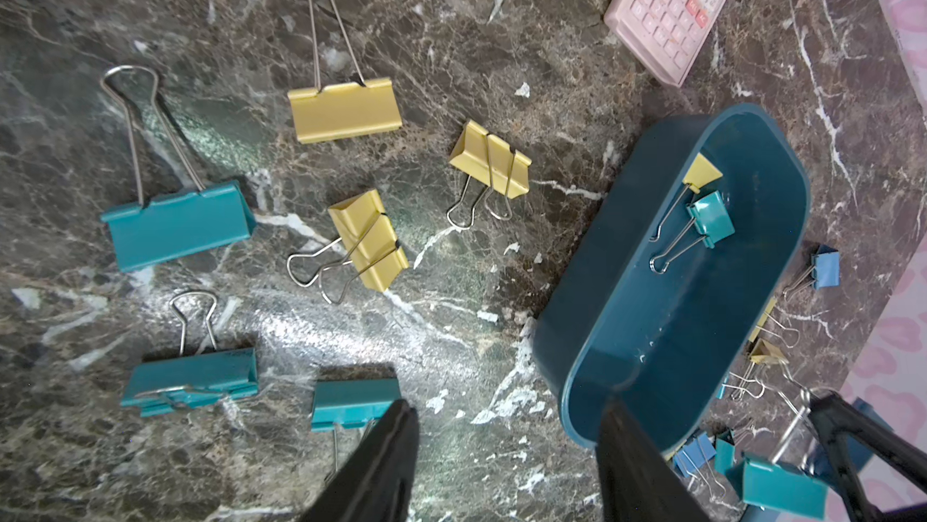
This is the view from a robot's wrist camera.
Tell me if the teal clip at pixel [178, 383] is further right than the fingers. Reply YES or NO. NO
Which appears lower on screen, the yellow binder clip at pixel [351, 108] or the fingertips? the fingertips
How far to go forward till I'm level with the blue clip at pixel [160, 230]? 0.081 metres
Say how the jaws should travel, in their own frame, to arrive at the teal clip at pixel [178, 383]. 0.162 metres left, 0.063 metres down, 0.062 metres forward
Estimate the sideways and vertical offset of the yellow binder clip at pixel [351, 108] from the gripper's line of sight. 0.080 metres left, 0.048 metres up
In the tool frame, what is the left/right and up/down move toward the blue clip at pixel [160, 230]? 0.157 metres left, 0.007 metres up
